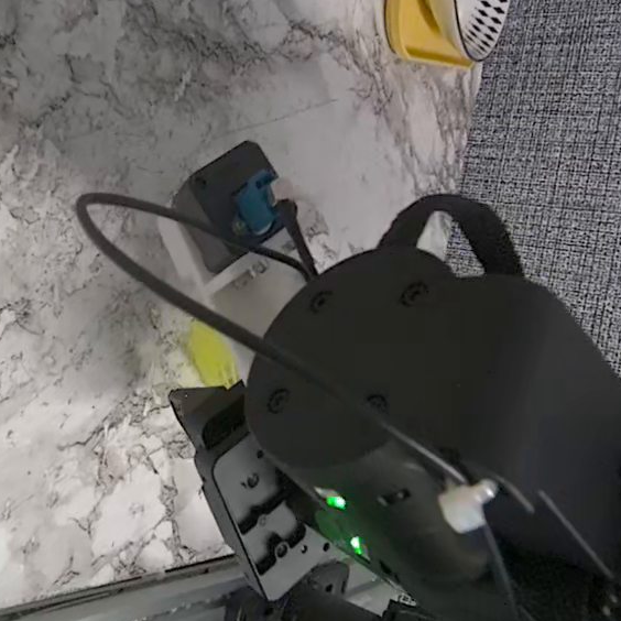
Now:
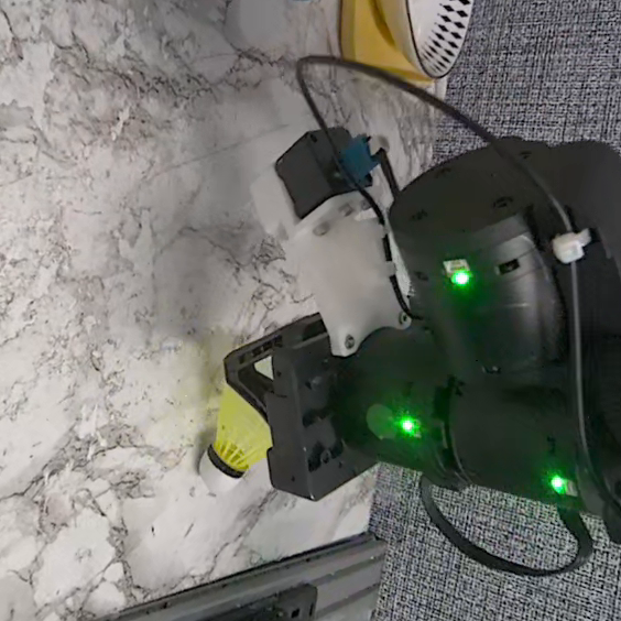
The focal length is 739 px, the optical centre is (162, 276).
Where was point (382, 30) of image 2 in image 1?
[425, 13]
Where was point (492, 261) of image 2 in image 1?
moved
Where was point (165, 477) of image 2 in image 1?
hidden
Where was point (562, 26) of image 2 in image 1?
[597, 17]
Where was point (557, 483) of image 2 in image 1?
moved
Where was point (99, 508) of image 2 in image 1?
[152, 465]
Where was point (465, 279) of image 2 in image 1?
moved
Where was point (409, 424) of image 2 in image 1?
moved
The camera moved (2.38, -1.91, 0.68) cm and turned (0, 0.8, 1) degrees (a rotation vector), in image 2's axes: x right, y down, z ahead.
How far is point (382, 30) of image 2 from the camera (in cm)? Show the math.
Match in image 1: (425, 13)
Lens distortion: small, but non-square pixels can throw off triangulation
Depth: about 59.4 cm
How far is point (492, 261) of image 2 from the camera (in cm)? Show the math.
Match in image 1: it moved, so can't triangulate
Depth: about 21.9 cm
